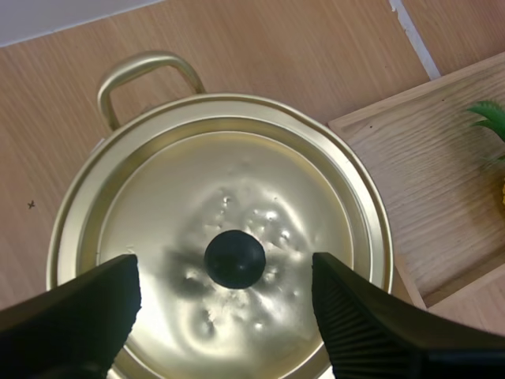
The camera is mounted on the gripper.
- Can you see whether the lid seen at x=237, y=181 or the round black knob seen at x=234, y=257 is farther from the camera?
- the lid
